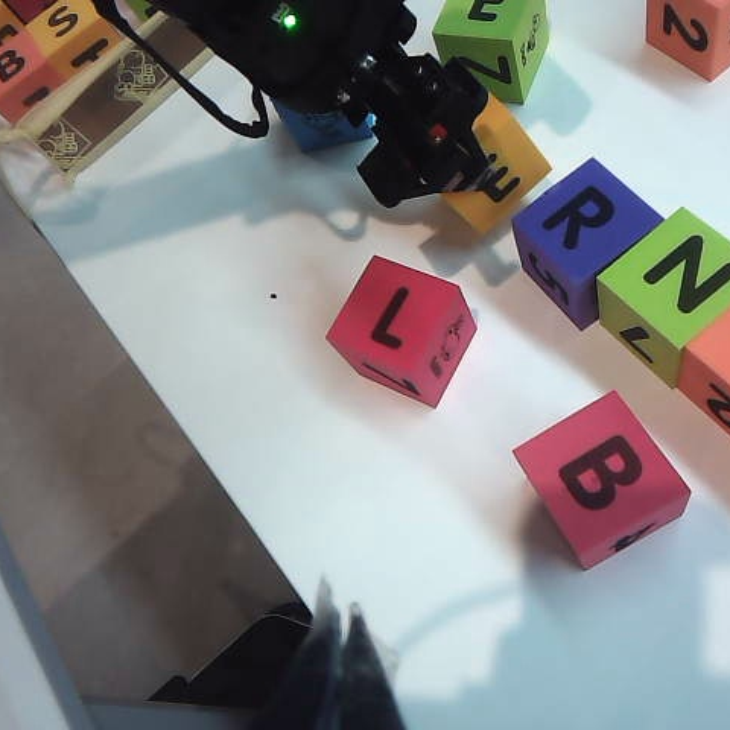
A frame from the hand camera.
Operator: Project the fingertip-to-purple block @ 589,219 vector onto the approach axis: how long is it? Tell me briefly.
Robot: About 25.0 cm along the axis.
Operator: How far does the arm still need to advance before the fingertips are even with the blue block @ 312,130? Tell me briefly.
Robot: 38.8 cm or so.
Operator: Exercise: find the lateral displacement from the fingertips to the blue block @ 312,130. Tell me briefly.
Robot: I'd say 5.9 cm to the left.
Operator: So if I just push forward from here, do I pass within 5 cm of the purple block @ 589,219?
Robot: No.
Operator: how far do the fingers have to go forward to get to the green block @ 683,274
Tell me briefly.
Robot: Approx. 21.7 cm.
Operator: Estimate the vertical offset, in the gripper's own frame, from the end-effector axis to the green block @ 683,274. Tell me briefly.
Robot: It's 4.3 cm down.
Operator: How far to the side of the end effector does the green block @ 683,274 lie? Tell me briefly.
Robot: Looks like 12.4 cm to the right.
